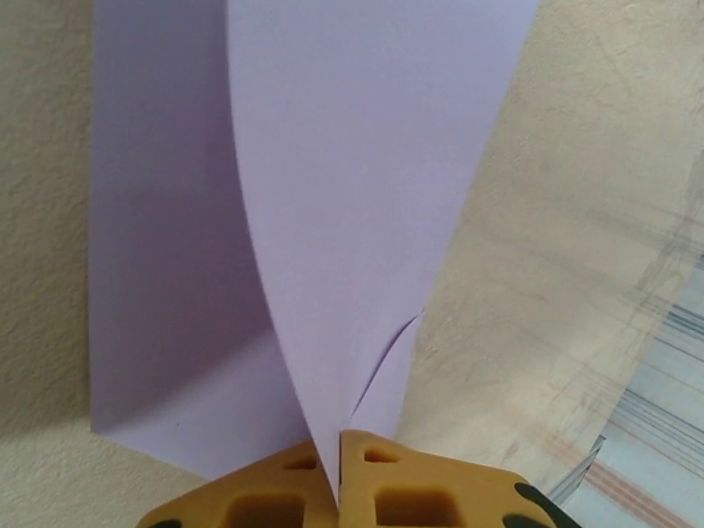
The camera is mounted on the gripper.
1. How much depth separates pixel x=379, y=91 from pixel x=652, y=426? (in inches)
Around 20.2 in
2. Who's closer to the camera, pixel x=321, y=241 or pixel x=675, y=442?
Pixel x=321, y=241
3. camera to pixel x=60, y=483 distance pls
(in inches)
Around 3.6 in
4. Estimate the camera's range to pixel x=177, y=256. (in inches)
Around 3.4 in
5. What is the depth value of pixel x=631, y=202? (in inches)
Around 10.6 in
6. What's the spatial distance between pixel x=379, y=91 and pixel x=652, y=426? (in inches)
Around 25.9 in
